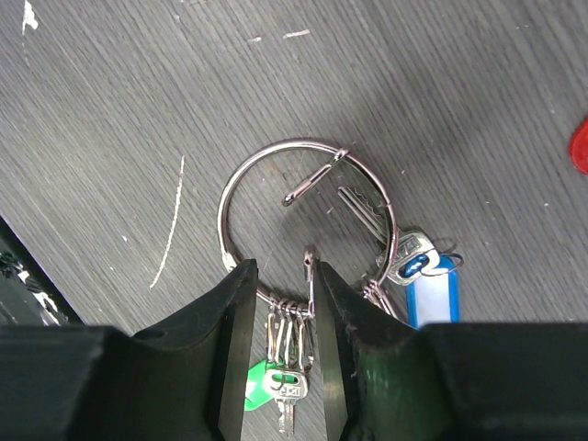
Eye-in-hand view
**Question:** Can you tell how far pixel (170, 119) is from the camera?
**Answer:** 16.6 cm

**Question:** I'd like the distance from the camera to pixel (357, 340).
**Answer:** 6.7 cm

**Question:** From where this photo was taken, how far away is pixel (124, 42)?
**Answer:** 15.9 cm

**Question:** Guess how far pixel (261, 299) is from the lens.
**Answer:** 18.6 cm

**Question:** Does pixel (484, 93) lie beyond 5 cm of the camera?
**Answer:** Yes

